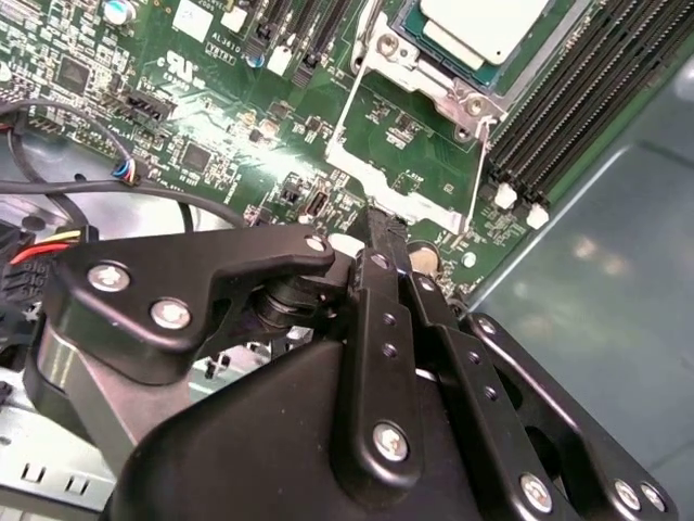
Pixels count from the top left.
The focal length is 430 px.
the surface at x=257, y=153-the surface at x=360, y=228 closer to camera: The surface at x=360, y=228
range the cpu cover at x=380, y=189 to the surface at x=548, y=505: 15.9 cm
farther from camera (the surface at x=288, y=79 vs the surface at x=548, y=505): The surface at x=288, y=79
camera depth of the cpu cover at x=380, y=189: 20.7 cm
